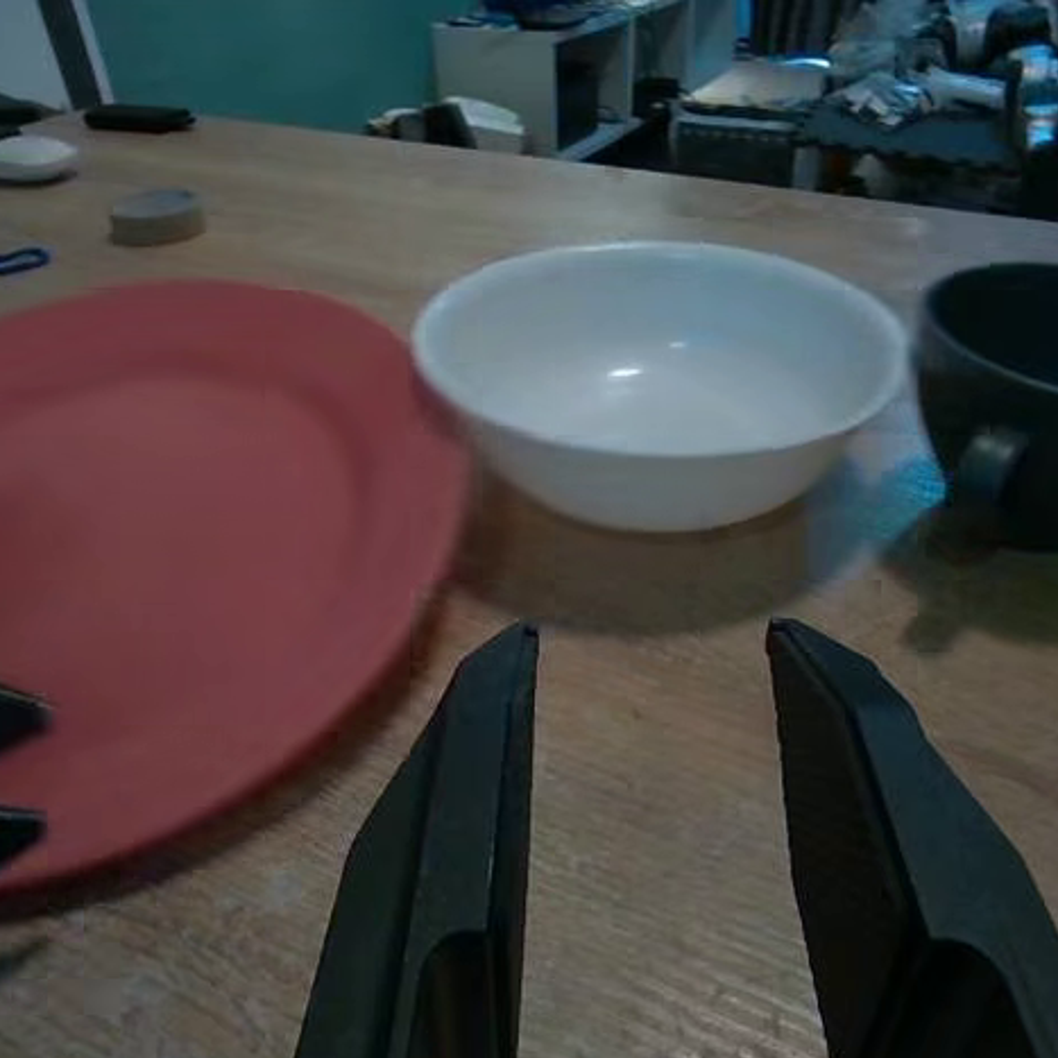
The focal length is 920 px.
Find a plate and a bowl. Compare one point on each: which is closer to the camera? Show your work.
Plate: pixel (164, 508), depth ≈ 28.5 cm
Bowl: pixel (658, 386), depth ≈ 33.2 cm
Depths: 28.5 < 33.2
Closer to the camera: plate
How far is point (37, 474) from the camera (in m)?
0.30
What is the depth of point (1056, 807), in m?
0.20
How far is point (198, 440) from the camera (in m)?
0.31
